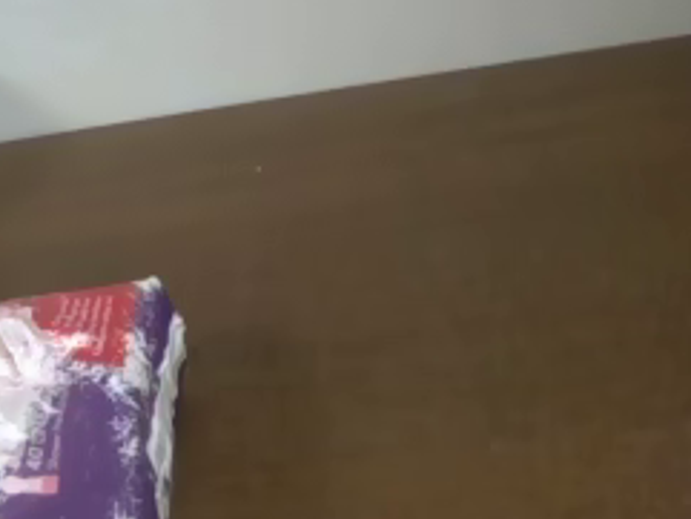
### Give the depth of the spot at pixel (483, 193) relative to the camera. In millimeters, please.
489

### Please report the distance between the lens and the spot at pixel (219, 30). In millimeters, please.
591

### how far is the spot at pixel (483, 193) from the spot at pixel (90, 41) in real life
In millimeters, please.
275

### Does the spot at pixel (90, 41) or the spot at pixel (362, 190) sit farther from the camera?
spot at pixel (90, 41)

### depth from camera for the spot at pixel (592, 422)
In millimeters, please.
347

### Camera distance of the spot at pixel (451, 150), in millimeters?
532

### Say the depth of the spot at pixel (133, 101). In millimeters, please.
611

